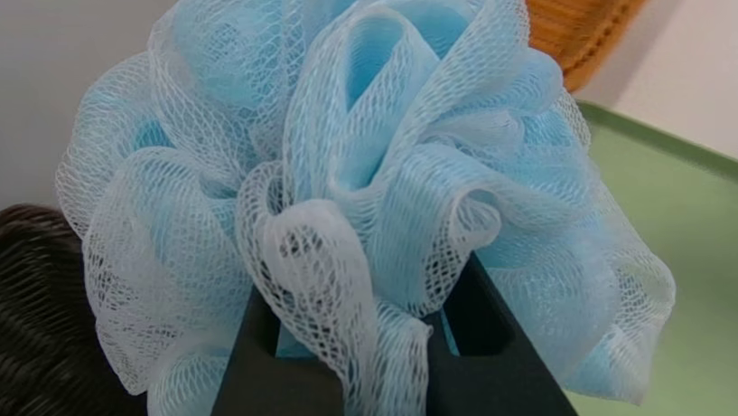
From where this photo was taken, how far away is the spot at pixel (39, 389)?
Answer: 0.327 m.
What is the true 3D distance from the spot at pixel (684, 168) to the spot at pixel (39, 389)?
Answer: 0.429 m.
Give me the depth of the spot at pixel (684, 168).
Answer: 0.403 m.
Of the spot at pixel (726, 144) and the spot at pixel (70, 0), which sits deeper in the scene?
Answer: The spot at pixel (726, 144).
